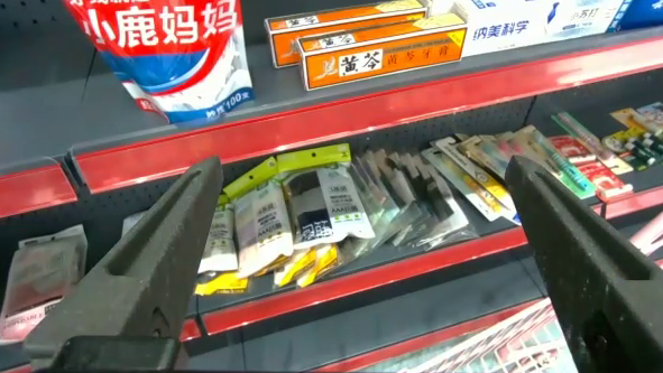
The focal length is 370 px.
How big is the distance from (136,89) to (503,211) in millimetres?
693

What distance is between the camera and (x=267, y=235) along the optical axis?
0.679 m

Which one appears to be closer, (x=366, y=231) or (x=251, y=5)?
(x=251, y=5)

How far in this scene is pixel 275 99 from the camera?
38.9cm

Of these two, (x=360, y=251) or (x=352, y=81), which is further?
(x=360, y=251)

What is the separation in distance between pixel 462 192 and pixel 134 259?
0.783 metres

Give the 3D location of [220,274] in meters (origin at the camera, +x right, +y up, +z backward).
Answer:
(-0.211, -0.167, -0.705)

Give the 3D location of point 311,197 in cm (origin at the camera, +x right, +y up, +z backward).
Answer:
(-3.9, -2.1, -70.1)

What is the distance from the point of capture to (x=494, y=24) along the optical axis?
0.408 meters

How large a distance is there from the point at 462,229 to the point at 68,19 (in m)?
0.740

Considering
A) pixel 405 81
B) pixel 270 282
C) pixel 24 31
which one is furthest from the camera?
pixel 270 282

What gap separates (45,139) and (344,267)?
494 mm

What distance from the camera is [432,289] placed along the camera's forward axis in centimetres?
104.4

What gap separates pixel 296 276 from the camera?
0.686m

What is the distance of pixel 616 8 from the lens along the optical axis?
0.448 m

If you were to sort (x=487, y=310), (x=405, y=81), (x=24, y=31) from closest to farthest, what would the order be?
(x=405, y=81) < (x=24, y=31) < (x=487, y=310)

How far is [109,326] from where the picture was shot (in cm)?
6.8

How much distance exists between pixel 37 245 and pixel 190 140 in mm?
611

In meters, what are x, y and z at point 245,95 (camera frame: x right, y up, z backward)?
(-0.090, 0.094, -0.381)

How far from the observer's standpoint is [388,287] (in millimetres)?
1035

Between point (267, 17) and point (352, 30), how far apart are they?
0.187m

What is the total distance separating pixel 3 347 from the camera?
66.5cm

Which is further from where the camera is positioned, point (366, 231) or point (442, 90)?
point (366, 231)
